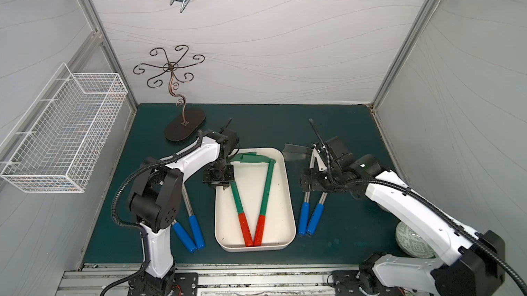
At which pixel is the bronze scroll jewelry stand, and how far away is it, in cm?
(170, 70), 92.8 cm
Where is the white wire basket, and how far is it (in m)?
(59, 142), 0.705 m
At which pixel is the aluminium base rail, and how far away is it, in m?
(76, 287), 0.766 m
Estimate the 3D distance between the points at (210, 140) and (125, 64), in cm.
65.9
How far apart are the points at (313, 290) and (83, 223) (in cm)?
78.1
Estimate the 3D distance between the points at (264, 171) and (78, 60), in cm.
75.1
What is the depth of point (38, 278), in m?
0.679
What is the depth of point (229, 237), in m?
0.832
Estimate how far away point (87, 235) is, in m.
0.835
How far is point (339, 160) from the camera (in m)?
0.608
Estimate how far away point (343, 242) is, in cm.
84.0
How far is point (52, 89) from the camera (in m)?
0.730
